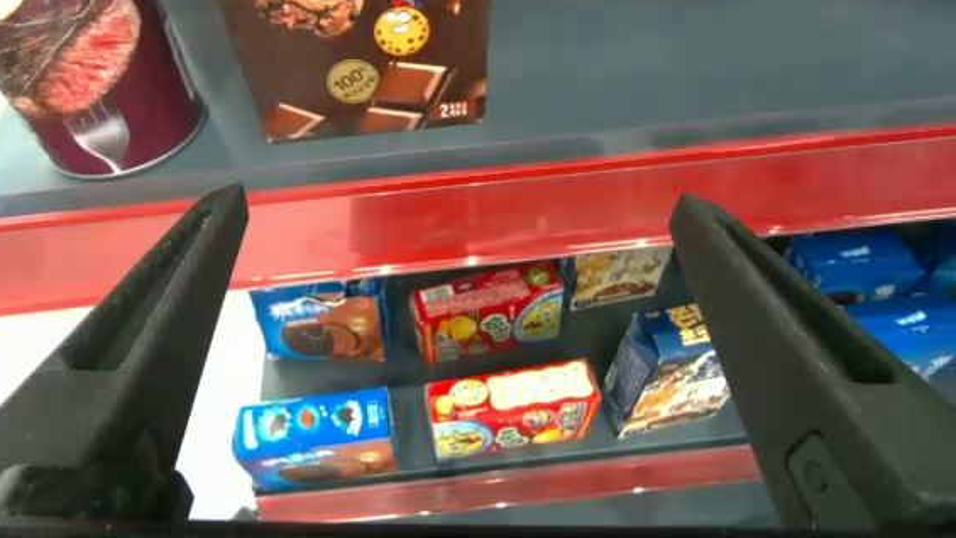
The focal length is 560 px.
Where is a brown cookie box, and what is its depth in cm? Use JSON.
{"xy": [356, 22], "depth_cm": 18.0}
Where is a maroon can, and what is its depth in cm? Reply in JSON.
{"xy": [66, 46], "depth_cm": 17.8}
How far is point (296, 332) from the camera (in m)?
0.560
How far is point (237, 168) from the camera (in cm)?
20.9
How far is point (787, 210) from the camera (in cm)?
21.5
